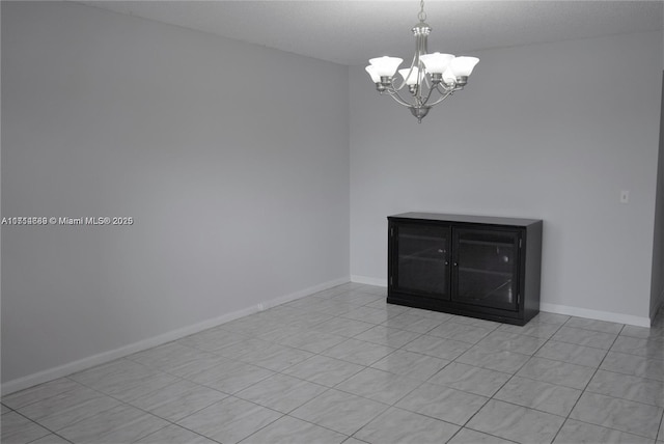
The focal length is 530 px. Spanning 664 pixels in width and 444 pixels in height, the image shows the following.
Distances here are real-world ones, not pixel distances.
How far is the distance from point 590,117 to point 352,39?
6.72 feet

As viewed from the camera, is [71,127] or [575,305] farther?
[575,305]

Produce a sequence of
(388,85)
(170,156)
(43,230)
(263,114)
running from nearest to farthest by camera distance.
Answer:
(388,85) → (43,230) → (170,156) → (263,114)

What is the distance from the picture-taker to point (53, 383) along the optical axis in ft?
10.7

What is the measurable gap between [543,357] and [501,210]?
157 centimetres

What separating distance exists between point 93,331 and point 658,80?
4.47 meters

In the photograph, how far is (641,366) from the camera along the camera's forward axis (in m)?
3.43

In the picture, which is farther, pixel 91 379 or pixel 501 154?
pixel 501 154

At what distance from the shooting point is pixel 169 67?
3.83 metres

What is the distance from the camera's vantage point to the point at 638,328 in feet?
13.8

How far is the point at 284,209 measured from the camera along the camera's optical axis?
16.2ft

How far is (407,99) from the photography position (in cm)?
523

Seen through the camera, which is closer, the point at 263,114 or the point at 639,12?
the point at 639,12

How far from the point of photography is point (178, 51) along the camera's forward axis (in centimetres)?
388

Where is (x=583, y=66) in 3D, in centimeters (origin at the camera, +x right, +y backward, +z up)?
(205, -429, 126)

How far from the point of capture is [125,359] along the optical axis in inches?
143

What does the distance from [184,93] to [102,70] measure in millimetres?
640

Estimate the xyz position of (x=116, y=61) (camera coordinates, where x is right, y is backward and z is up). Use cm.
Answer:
(-143, -351, 107)

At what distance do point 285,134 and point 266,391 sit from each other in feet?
8.27

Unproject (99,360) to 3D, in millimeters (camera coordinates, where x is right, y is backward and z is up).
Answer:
(-1565, -3537, -931)

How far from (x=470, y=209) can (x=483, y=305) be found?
3.16 ft

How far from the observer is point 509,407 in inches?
114

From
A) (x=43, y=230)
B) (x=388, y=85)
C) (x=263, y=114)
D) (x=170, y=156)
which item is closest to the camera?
(x=388, y=85)
